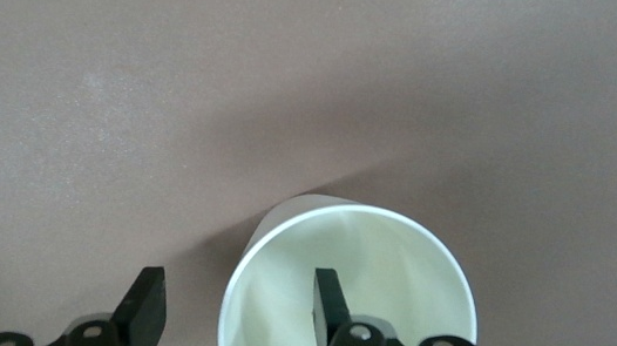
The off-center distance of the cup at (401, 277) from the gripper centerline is 0.07 meters right.
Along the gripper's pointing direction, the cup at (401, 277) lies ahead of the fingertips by 0.02 meters.
